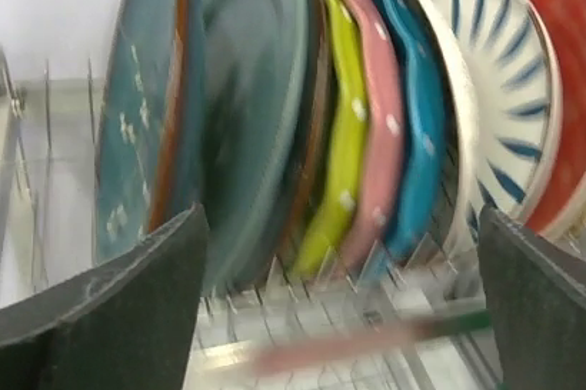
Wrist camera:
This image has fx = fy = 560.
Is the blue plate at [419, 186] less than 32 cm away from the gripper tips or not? Yes
